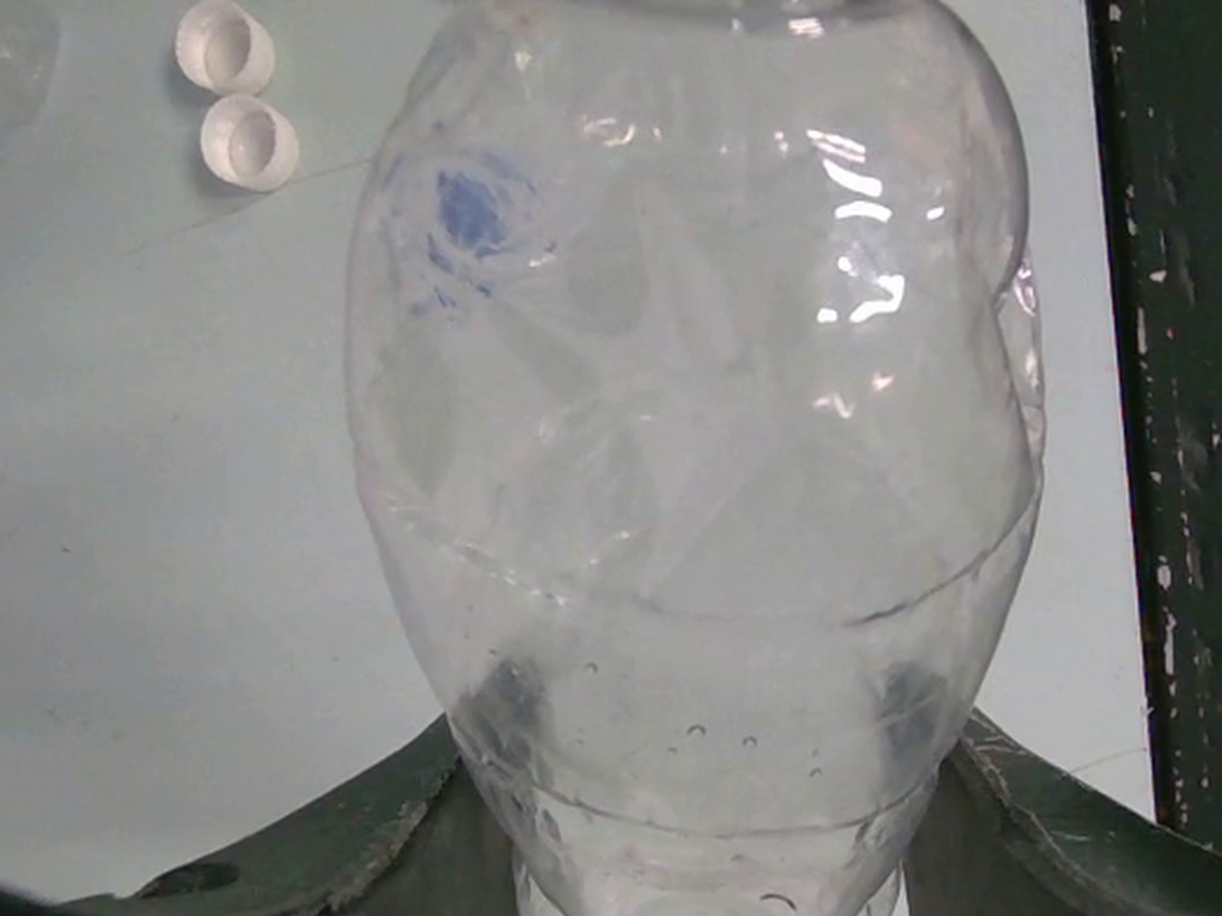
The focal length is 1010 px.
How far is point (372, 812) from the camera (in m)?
0.090
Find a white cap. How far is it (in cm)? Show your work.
Position in the image: (206, 64)
Edge pixels: (176, 47), (272, 47)
Size in the image = 272 - 176 = 96 px
Physical size ≈ 3.5 cm
Distance = focal length · physical size / size in the image = 1010 · 3.5 / 96 = 36.8 cm
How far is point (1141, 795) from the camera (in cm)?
33.2
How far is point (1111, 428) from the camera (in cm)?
32.5
